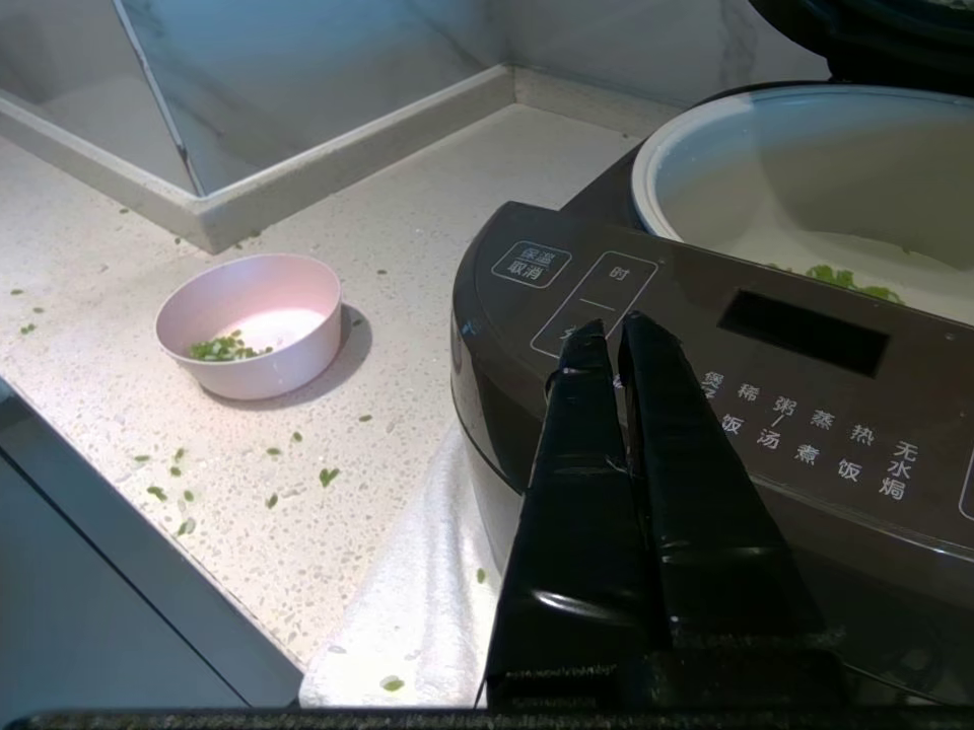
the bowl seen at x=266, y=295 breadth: 4.7 inches.
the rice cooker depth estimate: 15.9 inches.
